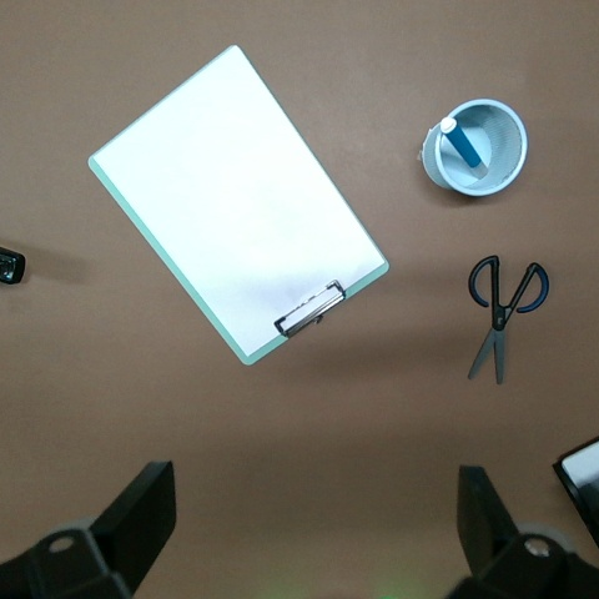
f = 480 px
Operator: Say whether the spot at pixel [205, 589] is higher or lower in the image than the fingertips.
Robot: The spot at pixel [205, 589] is lower in the image.
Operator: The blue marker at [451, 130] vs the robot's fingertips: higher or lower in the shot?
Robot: In the shot, the blue marker at [451, 130] appears higher than the robot's fingertips.
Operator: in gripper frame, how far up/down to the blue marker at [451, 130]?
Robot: It's 18.4cm up.
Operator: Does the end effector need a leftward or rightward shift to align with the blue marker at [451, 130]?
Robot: From what I can see, right.
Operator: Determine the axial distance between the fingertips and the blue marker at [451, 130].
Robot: Something like 30.4cm.
